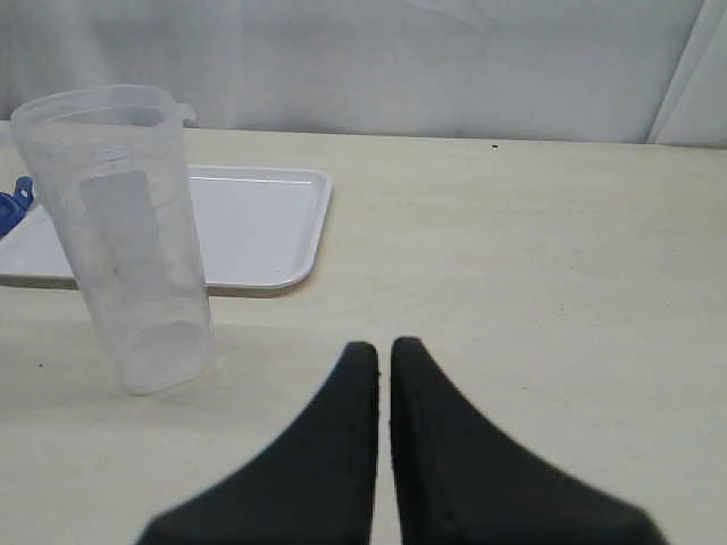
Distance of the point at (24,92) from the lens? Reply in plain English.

The camera's distance to the point at (24,92) comes out to 701 millimetres.

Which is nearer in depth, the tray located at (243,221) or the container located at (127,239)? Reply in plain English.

Comparing how far the tray located at (243,221) and the container located at (127,239) are from the camera, the nearer is the container.

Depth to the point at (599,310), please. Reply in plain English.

The camera is separated from the point at (599,310) by 431 millimetres.

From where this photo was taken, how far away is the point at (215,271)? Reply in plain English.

The distance from the camera to the point at (215,271) is 458 millimetres.

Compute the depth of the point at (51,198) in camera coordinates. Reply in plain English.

The distance between the lens and the point at (51,198) is 277 millimetres.

